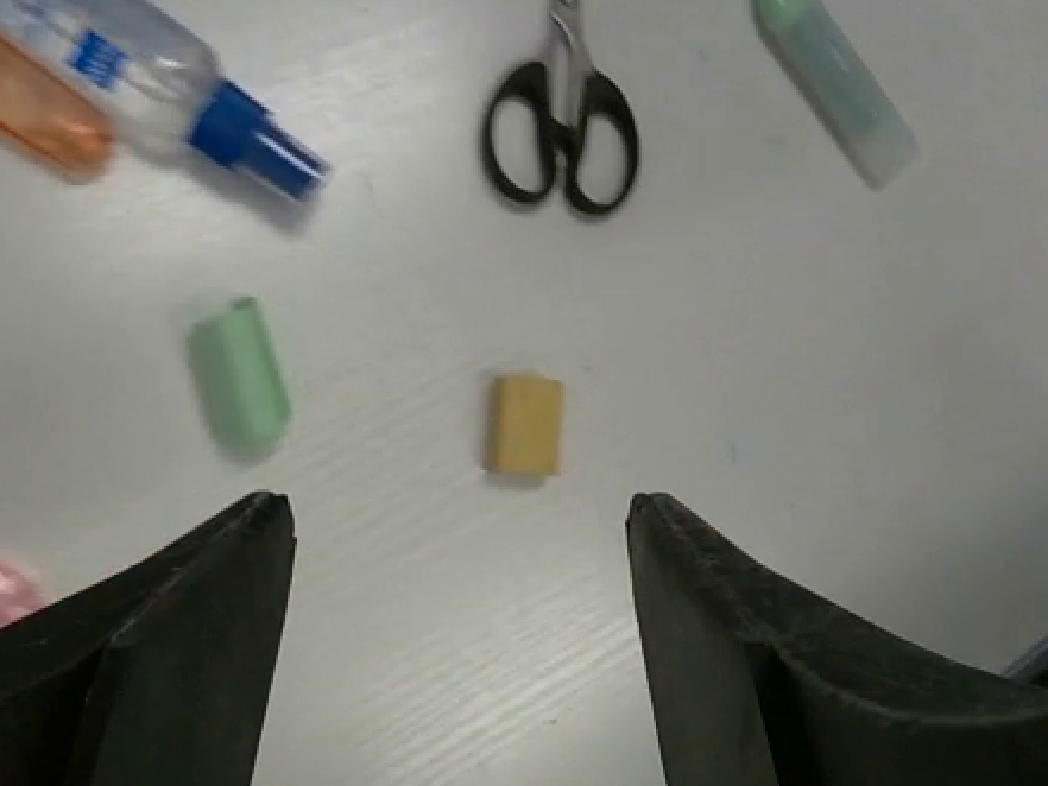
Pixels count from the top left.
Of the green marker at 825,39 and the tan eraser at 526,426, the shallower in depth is the tan eraser.
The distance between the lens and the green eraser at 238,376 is 28 centimeters.
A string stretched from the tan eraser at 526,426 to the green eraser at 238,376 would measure 9 centimeters.
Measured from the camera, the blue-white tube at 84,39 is 26 centimeters away.
